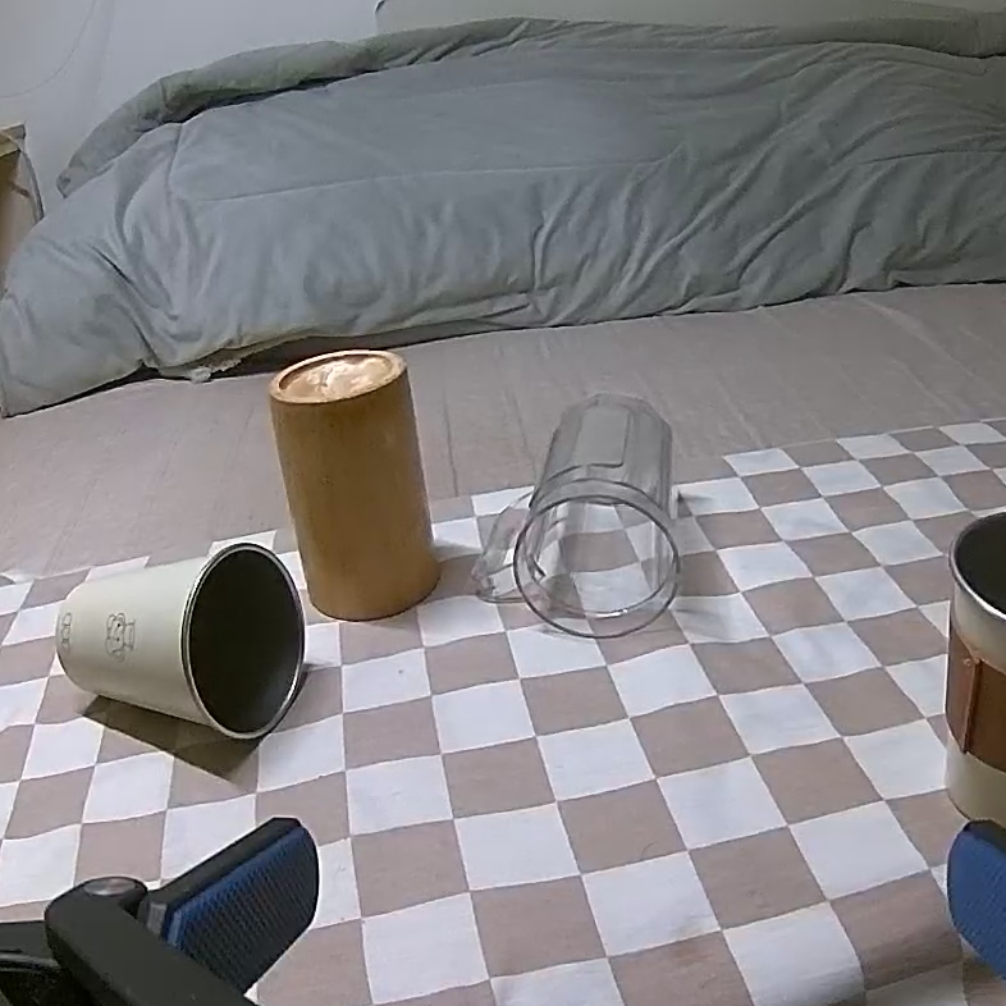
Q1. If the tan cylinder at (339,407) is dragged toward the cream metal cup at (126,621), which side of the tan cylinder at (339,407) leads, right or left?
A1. left

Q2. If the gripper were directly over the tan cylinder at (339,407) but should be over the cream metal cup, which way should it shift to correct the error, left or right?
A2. left

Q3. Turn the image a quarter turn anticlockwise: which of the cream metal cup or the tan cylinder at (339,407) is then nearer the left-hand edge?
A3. the tan cylinder

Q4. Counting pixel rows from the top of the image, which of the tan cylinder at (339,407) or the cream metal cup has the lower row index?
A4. the tan cylinder

